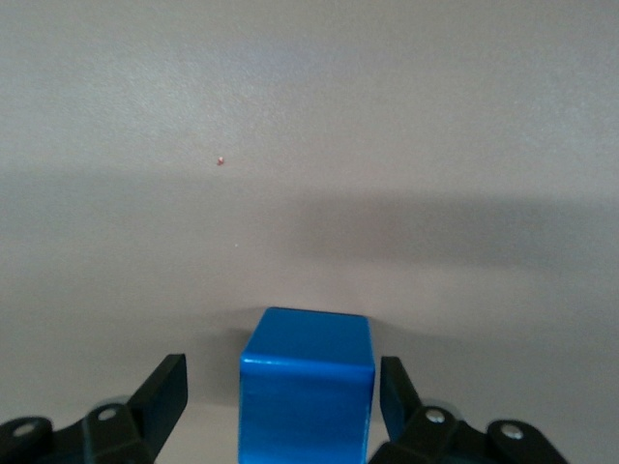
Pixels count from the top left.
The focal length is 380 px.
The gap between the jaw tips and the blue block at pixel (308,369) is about 3.0 centimeters.
